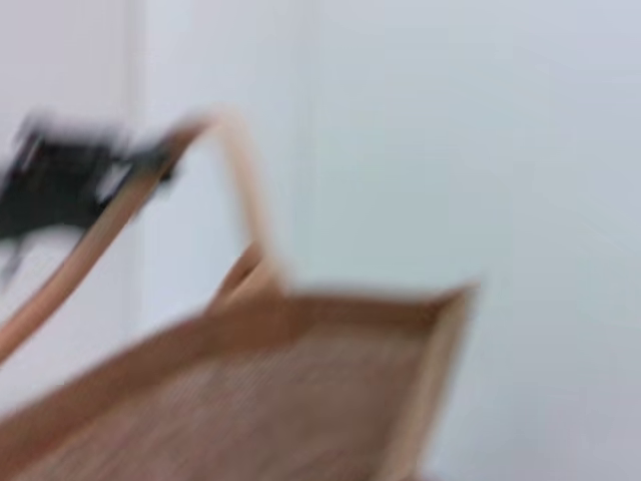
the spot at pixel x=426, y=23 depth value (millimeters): 606
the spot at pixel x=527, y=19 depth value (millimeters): 550
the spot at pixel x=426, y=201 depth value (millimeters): 616
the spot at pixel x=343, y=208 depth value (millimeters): 672
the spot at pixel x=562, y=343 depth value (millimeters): 549
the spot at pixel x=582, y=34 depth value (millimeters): 525
